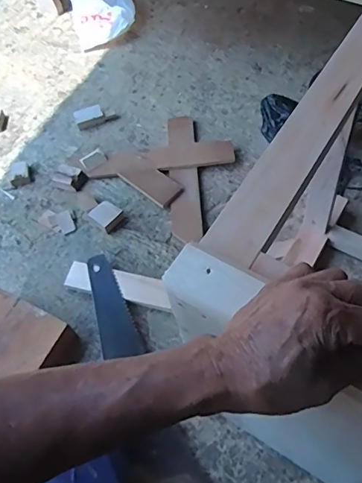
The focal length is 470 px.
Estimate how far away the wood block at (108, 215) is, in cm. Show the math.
Opposite edges: (96, 205), (119, 225)
True size: about 6.4 cm
Apparent size = sqrt((119 - 96)^2 + (225 - 205)^2) = 30 px
Depth = focal length * true size / apparent size = 470 * 6.4 / 30 = 100.3 cm
